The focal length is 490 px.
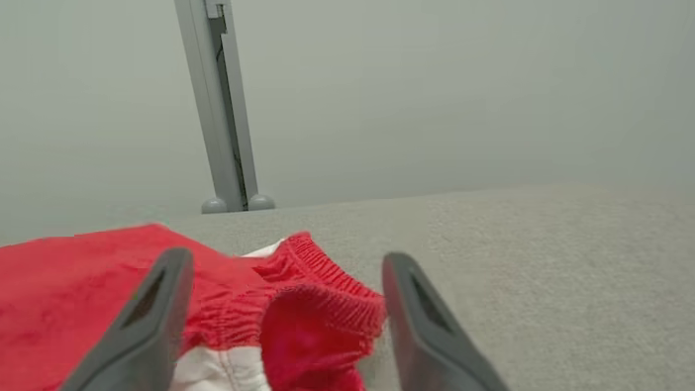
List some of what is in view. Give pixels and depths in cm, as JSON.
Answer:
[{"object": "waistband", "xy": [305, 364], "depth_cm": 20.2}]

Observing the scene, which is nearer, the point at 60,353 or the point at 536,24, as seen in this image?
the point at 60,353

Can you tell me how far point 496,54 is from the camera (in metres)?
0.62

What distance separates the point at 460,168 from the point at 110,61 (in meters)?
0.48

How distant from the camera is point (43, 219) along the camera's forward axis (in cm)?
67.8

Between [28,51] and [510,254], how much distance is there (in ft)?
2.01

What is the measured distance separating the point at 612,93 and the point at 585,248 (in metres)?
0.41

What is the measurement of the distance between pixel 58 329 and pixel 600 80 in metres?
0.66

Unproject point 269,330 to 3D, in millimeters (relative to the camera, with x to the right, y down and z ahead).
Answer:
(-31, 53, 185)

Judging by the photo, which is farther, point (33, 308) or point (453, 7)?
point (453, 7)

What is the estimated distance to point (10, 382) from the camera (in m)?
0.18

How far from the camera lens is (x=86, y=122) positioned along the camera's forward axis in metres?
0.62

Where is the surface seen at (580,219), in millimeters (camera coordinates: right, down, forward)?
(165, 18, 362)

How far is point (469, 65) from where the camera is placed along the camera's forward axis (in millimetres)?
628

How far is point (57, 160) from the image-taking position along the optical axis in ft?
2.11

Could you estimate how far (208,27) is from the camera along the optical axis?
0.60 metres

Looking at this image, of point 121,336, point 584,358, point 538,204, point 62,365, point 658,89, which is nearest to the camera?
point 121,336

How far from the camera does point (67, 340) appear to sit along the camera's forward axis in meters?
0.20
